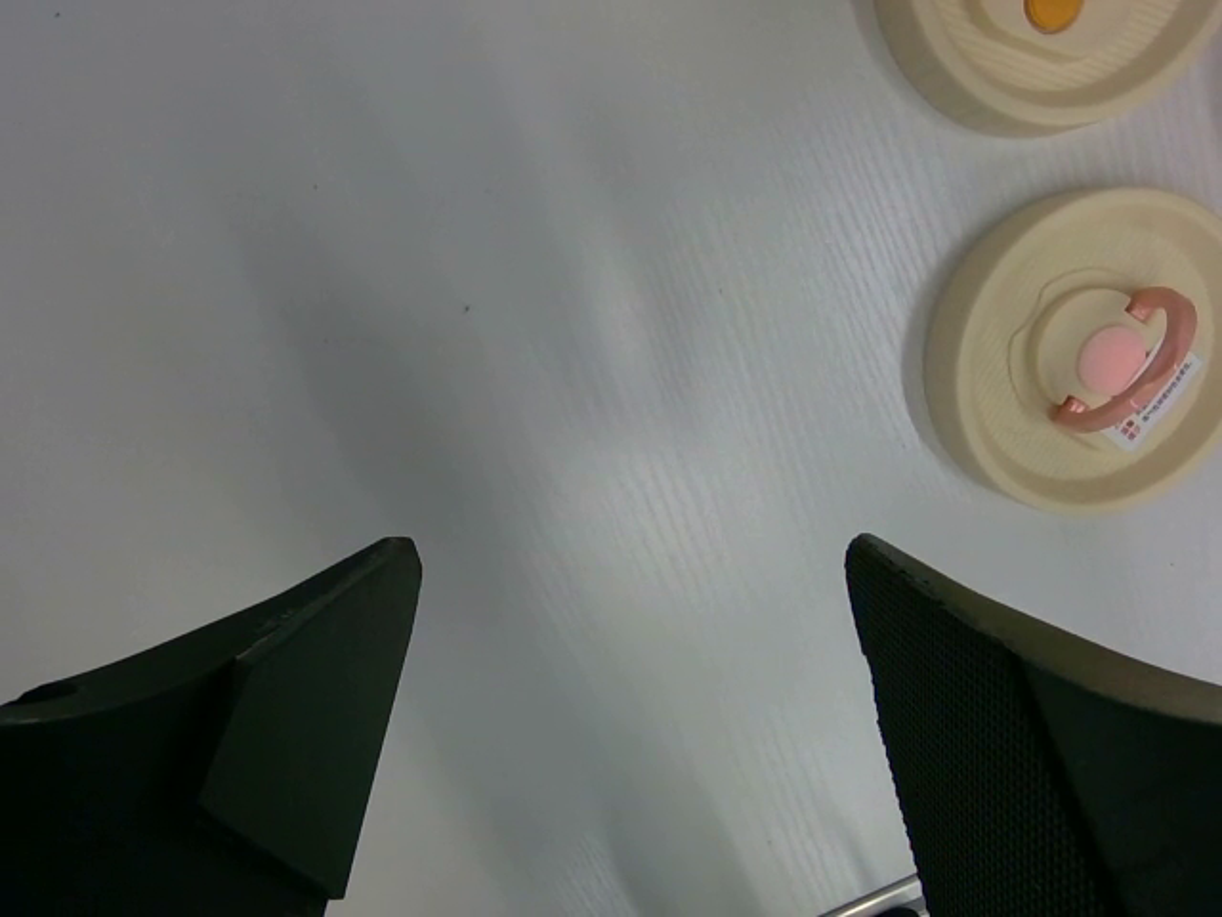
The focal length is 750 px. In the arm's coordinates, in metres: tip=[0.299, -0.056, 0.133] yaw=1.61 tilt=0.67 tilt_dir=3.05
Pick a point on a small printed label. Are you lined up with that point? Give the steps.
Small printed label: pixel (1131, 430)
Spot straight below the gripper: (597, 447)
Error right in the image ≈ 0.191 m
Error up in the image ≈ 0.004 m
Image right, in the arm's axes = (cos(yaw), sin(yaw)) = (cos(1.61), sin(1.61)) = (-0.039, 0.999)
Image up, in the arm's axes = (-sin(yaw), cos(yaw)) = (-0.999, -0.039)
Move = error right × image right + error up × image up = 0.191 × (-0.039, 0.999) + 0.004 × (-0.999, -0.039) = (-0.011, 0.191) m
New position = tip + move = (0.299, -0.056) + (-0.011, 0.191) = (0.288, 0.135) m
Distance to move = √((-0.011)² + 0.191²) = 0.191 m
Lined up (within 0.02 m)? 0.191 ≥ 0.02, so no
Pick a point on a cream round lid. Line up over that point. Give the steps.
Cream round lid: pixel (1020, 67)
Spot straight below the gripper: (597, 447)
Error right in the image ≈ 0.137 m
Error up in the image ≈ 0.123 m
Image right, in the arm's axes = (cos(yaw), sin(yaw)) = (cos(1.61), sin(1.61)) = (-0.039, 0.999)
Image up, in the arm's axes = (-sin(yaw), cos(yaw)) = (-0.999, -0.039)
Move = error right × image right + error up × image up = 0.137 × (-0.039, 0.999) + 0.123 × (-0.999, -0.039) = (-0.128, 0.132) m
New position = tip + move = (0.299, -0.056) + (-0.128, 0.132) = (0.171, 0.076) m
Distance to move = √((-0.128)² + 0.132²) = 0.184 m
Lined up already (within 0.02 m)? 0.184 ≥ 0.02, so no
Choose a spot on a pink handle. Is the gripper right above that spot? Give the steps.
Pink handle: pixel (1075, 415)
Spot straight below the gripper: (597, 447)
Error right in the image ≈ 0.167 m
Error up in the image ≈ 0.010 m
Image right, in the arm's axes = (cos(yaw), sin(yaw)) = (cos(1.61), sin(1.61)) = (-0.039, 0.999)
Image up, in the arm's axes = (-sin(yaw), cos(yaw)) = (-0.999, -0.039)
Move = error right × image right + error up × image up = 0.167 × (-0.039, 0.999) + 0.010 × (-0.999, -0.039) = (-0.017, 0.166) m
New position = tip + move = (0.299, -0.056) + (-0.017, 0.166) = (0.282, 0.110) m
Distance to move = √((-0.017)² + 0.166²) = 0.167 m
Lined up (within 0.02 m)? 0.167 ≥ 0.02, so no
